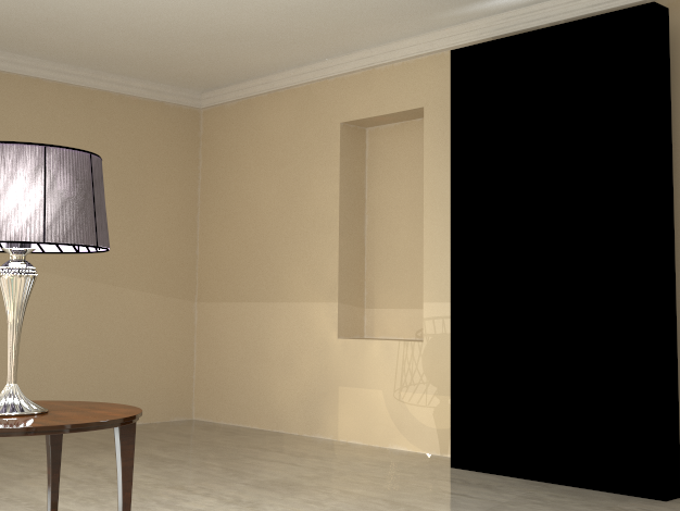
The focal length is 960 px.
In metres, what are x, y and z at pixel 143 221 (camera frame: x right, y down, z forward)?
(-1.36, -0.24, 6.72)

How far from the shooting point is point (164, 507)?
12.7 feet

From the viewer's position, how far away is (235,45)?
5.77 m

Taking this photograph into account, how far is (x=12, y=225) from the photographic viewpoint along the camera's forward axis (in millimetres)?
2367

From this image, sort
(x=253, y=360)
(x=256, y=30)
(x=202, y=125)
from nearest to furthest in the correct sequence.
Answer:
(x=256, y=30) → (x=253, y=360) → (x=202, y=125)

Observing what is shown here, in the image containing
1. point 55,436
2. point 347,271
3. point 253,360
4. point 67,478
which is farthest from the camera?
point 253,360

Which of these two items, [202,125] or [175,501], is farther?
[202,125]

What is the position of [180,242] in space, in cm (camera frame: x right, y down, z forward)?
(-114, -9, 692)

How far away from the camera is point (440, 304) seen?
17.4 feet

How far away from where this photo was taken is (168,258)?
685 cm

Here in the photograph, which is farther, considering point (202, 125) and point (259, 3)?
point (202, 125)

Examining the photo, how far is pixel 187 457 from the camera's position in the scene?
5186 millimetres

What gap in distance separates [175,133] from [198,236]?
76cm

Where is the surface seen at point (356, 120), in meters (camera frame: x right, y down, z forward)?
(0.10, -0.83, 5.88)

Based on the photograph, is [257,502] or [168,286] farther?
[168,286]

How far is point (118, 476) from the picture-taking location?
255 cm

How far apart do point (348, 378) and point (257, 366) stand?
34.1 inches

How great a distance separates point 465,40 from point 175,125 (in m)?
2.54

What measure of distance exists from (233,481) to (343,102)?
2.53m

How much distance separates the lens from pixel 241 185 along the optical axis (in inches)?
263

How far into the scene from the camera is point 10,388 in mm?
2548

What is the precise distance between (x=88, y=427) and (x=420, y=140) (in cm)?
376

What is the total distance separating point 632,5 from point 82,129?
3.67 metres
